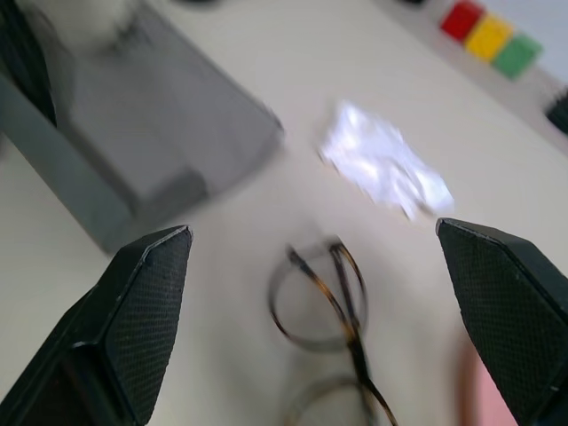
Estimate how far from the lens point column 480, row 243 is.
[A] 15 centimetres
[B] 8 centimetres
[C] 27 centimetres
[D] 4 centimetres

[B]

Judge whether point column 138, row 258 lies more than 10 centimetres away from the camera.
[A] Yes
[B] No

[B]

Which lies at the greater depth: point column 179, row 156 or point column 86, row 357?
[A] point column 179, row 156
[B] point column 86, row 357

[A]

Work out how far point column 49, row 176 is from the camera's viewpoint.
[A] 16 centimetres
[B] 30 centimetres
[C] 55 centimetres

[A]

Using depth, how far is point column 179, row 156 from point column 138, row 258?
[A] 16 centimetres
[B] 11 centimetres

[A]

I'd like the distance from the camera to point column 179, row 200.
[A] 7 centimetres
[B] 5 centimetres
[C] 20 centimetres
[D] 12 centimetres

[C]

